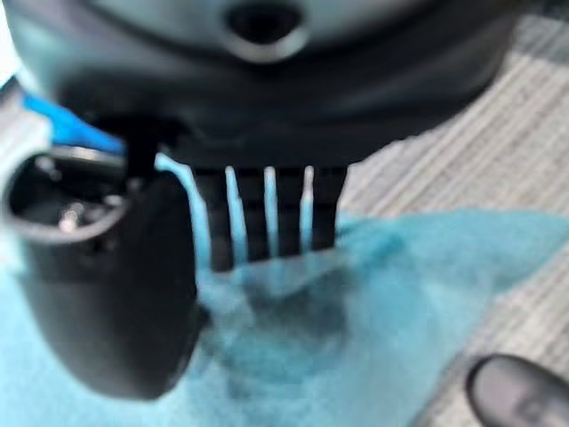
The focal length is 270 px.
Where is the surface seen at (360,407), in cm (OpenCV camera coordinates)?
(3.5, 8.4, 12.2)

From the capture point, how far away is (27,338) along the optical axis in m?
0.149

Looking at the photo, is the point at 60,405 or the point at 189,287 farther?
the point at 60,405

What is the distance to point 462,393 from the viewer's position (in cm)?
15.6

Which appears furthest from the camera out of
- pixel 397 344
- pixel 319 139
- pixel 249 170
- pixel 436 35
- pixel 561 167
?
pixel 561 167

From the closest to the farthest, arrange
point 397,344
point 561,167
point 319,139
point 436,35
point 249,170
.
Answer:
1. point 436,35
2. point 319,139
3. point 249,170
4. point 397,344
5. point 561,167

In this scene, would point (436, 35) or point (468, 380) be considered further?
point (468, 380)

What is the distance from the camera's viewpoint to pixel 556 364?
153mm

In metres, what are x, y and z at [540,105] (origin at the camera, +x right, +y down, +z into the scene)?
(0.202, -0.092, 0.208)

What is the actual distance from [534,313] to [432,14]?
201mm

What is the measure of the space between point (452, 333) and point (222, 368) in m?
0.118

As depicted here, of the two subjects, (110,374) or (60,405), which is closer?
(110,374)

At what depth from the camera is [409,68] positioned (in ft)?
0.159

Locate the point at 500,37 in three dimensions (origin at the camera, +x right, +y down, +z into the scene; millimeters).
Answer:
(40, -34, 49)

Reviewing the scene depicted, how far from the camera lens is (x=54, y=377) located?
140 millimetres

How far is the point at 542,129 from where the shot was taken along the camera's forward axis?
20.1 cm

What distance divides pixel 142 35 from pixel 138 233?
0.037 meters

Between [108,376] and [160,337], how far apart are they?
14mm

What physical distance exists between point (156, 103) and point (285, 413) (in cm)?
13.3

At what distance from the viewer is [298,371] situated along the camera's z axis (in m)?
0.129

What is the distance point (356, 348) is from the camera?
132 mm

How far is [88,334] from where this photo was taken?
0.060m

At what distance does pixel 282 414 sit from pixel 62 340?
0.330 ft
